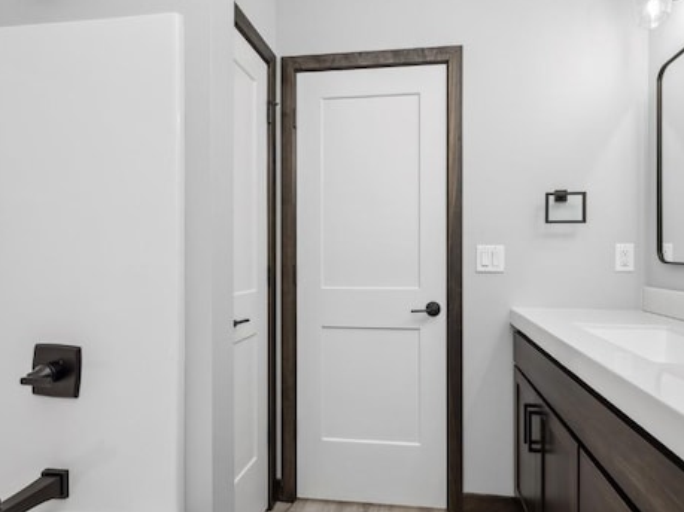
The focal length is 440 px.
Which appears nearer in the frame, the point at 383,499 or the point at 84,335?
the point at 84,335

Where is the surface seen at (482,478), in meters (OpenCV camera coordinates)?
(0.64, 1.01, 1.96)

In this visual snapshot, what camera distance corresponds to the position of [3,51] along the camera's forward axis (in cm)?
109

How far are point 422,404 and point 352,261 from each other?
2.44 ft

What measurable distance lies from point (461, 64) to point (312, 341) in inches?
57.5

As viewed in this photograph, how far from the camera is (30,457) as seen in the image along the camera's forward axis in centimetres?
108

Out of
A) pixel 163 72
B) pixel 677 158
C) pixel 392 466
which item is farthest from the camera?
pixel 392 466

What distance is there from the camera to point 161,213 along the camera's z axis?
101 centimetres

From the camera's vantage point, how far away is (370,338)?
6.89 feet

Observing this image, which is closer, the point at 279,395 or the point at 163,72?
the point at 163,72

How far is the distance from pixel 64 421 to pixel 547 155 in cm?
196

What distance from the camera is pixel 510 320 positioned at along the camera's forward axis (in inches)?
76.3

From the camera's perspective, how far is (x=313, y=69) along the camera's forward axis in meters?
2.14

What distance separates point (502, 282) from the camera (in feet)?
6.43

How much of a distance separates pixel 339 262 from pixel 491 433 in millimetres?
1051

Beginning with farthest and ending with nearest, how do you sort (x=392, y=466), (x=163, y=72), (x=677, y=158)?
(x=392, y=466) → (x=677, y=158) → (x=163, y=72)

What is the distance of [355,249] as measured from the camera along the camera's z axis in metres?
2.11

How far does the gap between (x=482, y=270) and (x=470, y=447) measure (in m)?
0.81

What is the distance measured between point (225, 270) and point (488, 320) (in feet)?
4.28

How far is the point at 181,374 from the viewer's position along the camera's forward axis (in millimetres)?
1008

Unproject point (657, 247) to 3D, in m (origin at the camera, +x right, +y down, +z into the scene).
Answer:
(1.33, -0.03, 1.76)

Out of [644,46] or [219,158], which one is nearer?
[219,158]

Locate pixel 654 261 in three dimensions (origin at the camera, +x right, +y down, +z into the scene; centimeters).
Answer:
(134, 2, 179)
